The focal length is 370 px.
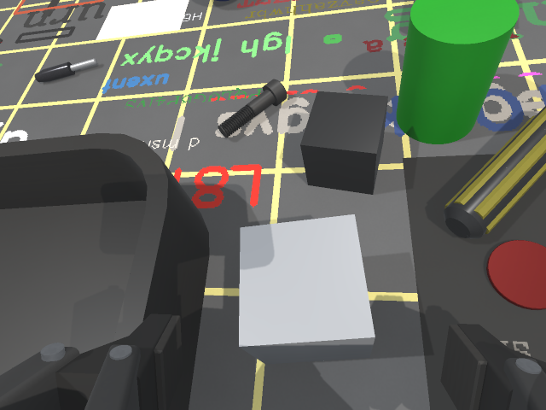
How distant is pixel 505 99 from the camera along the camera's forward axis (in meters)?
0.17

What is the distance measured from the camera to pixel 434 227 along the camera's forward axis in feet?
0.49

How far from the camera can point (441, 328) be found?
13.1 centimetres

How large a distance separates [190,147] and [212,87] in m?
0.04

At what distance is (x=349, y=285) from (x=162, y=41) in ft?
0.72

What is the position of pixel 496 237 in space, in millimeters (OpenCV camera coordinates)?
(87, 12, 144)

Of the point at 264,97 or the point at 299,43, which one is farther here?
the point at 299,43

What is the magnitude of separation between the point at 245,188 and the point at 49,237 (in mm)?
99

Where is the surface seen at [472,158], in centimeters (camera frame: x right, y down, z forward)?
(8.8, -2.0, 16.3)

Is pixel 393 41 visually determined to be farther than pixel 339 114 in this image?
Yes

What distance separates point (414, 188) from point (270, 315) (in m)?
0.09

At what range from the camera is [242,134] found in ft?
0.64

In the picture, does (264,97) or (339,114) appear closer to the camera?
(339,114)

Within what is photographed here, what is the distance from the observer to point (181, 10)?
26.5 cm

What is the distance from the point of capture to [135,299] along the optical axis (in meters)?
0.11

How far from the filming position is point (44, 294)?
0.17 m

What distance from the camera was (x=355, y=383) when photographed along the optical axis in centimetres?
12.8
